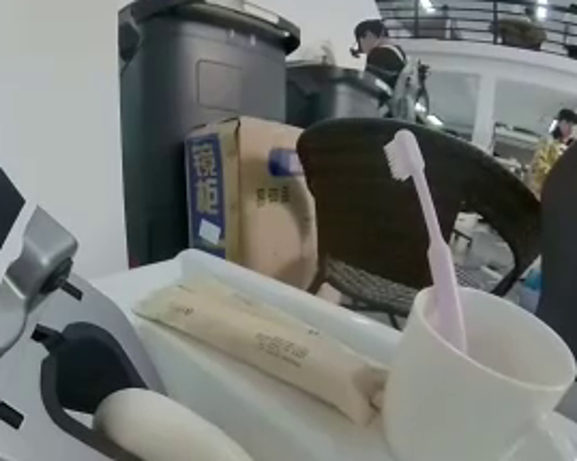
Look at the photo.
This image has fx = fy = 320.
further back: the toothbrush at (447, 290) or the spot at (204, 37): The spot at (204, 37)
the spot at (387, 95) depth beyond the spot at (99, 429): 171.3 cm
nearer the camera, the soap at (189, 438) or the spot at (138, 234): The soap at (189, 438)
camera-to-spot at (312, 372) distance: 17.5 cm
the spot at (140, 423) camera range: 10.9 cm
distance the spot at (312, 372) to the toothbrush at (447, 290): 8.3 cm
